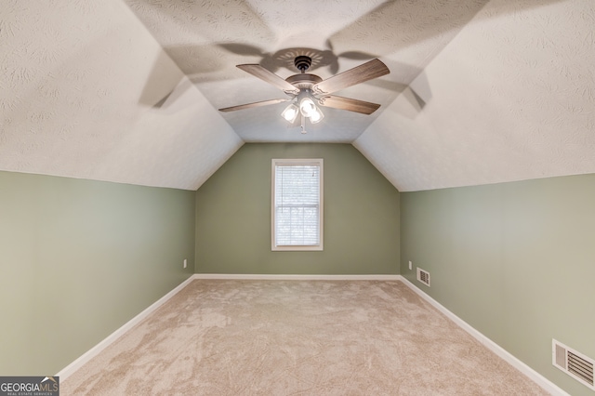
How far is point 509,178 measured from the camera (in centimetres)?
242

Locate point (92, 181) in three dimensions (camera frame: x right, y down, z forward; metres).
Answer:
(-1.80, -0.14, 2.46)

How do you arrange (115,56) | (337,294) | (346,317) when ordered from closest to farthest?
(115,56) < (346,317) < (337,294)

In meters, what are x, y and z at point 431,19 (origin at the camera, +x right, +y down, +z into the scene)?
(0.77, -1.02, 1.61)

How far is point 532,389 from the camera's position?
2.06 meters

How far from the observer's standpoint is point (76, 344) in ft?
7.43

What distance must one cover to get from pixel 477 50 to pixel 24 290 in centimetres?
327

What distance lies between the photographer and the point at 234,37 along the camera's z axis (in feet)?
5.89

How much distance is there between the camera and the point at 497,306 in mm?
2557

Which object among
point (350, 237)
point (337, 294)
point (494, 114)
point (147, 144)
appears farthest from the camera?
point (350, 237)

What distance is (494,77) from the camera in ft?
5.80

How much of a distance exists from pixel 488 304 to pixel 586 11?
7.89 feet

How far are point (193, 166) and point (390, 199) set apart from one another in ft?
10.8

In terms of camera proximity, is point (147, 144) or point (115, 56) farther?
point (147, 144)

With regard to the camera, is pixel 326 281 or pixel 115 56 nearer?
pixel 115 56

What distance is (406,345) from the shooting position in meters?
2.67

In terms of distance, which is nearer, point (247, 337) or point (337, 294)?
point (247, 337)

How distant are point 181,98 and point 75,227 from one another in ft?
4.52

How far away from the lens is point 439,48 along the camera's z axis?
1.88m

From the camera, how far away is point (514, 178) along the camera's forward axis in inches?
93.7

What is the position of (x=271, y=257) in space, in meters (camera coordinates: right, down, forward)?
(-0.46, 1.05, 4.92)

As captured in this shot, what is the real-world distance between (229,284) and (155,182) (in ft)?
6.72

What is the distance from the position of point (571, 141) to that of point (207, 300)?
401 centimetres
